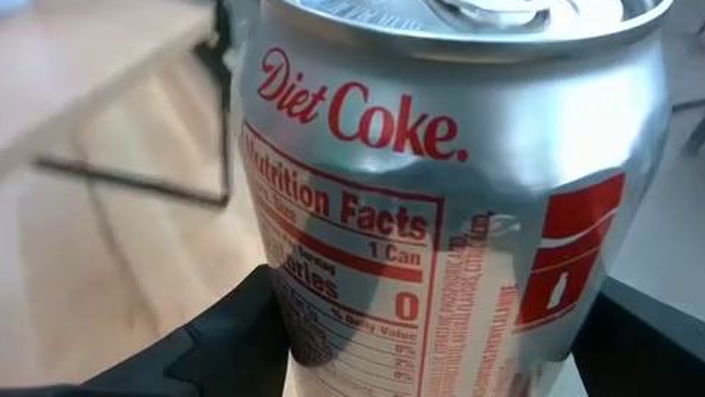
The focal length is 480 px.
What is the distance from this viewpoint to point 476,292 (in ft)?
0.201

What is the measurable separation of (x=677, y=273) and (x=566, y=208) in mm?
1878

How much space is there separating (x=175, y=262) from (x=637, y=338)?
0.943 ft

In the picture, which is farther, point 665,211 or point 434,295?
point 665,211

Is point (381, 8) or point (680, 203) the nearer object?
point (381, 8)

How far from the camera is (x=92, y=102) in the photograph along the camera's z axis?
7.72 inches

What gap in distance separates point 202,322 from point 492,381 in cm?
4.8

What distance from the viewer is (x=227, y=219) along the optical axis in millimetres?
350

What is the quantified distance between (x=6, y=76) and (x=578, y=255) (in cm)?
21.3

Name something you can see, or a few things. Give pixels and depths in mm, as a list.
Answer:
- silver Diet Coke can (453, 200): 53 mm

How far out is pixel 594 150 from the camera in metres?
0.053

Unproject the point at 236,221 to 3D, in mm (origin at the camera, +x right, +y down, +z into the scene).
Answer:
(-82, 16, 351)

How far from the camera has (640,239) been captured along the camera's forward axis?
1679mm

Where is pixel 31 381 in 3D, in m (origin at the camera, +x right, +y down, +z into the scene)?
(-0.155, 0.089, 0.245)

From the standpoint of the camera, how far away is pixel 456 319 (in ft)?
0.211

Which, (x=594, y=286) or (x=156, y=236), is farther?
(x=156, y=236)

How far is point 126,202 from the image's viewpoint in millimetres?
349

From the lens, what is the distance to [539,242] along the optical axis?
0.057m
